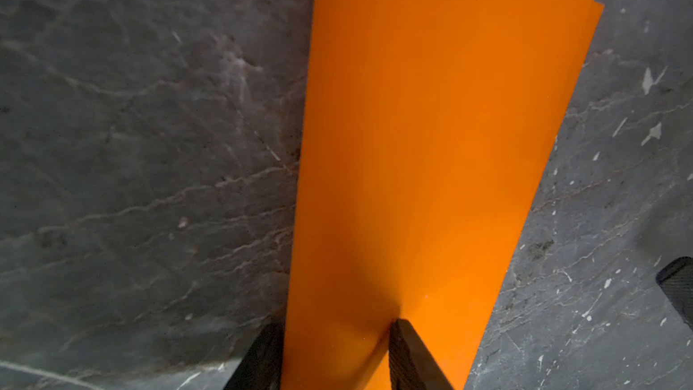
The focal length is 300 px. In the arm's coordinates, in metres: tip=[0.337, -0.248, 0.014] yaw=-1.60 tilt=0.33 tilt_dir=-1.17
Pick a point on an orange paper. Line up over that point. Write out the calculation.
Orange paper: at (454, 29)
Going straight down, the gripper lands at: (332, 344)
Offset right in the image ≈ 0.033 m
Offset up in the image ≈ 0.085 m
Image right, in the arm's axes = (cos(yaw), sin(yaw)) = (cos(-1.60), sin(-1.60)) = (-0.029, -1.000)
Image up, in the arm's axes = (-sin(yaw), cos(yaw)) = (1.000, -0.029)
Move = offset right × image right + offset up × image up = 0.033 × (-0.029, -1.000) + 0.085 × (1.000, -0.029) = (0.084, -0.035) m
Goal = tip + move = (0.337, -0.248) + (0.084, -0.035) = (0.421, -0.283) m
Distance to move = √(0.084² + (-0.035)²) = 0.091 m
Lined up before the move (within 0.02 m)? 0.091 ≥ 0.02, so no
